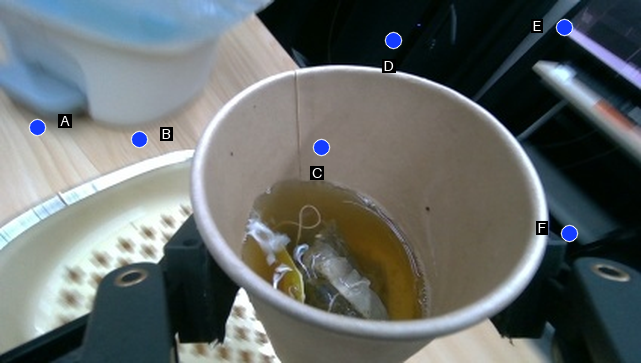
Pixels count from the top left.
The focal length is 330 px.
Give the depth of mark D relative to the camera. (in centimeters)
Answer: 160.5
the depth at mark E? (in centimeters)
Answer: 152.1
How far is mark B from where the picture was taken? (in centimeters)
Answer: 33.7
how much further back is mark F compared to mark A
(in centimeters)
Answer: 137.2
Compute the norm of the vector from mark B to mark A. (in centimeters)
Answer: 8.3
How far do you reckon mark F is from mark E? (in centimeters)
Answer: 100.4
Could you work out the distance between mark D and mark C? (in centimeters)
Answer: 167.3
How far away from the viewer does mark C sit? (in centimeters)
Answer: 12.0
